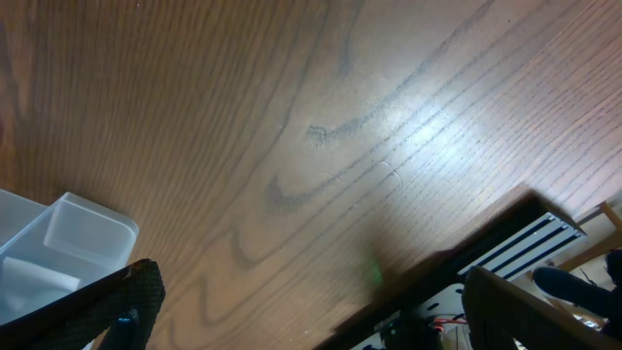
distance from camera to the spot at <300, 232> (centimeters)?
30.3 centimetres.
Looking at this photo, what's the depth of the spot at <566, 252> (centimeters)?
31.9 centimetres.
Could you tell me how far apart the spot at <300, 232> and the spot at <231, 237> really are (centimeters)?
6.7 centimetres.
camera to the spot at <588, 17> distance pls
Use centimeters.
19.0 centimetres.
